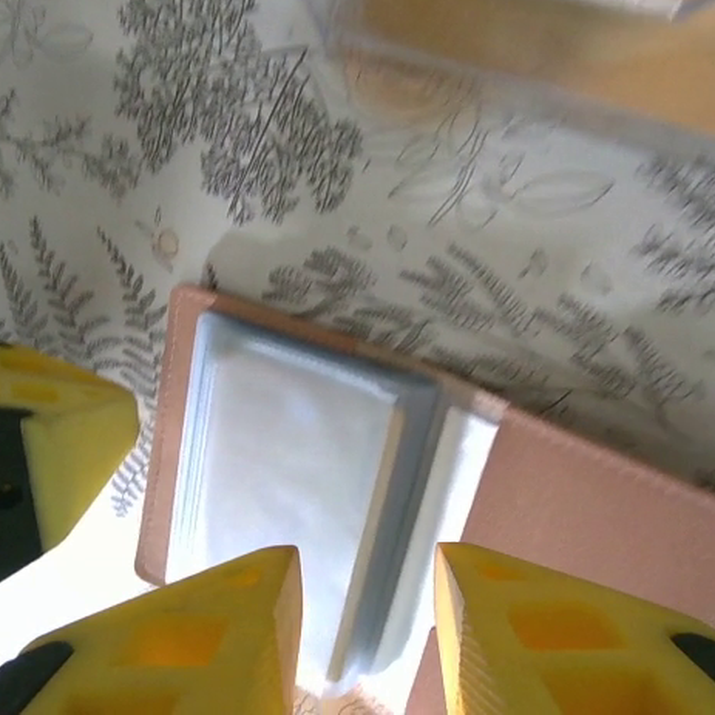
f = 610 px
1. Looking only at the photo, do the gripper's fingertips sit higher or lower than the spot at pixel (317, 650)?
The gripper's fingertips are higher in the photo.
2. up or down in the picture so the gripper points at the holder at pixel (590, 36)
Shift up.
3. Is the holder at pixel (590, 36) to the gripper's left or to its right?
Should be right.
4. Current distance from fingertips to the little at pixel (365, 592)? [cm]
Roughly 7.2cm.
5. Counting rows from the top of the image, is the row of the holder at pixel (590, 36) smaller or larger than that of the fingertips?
The row number is smaller for the holder at pixel (590, 36).
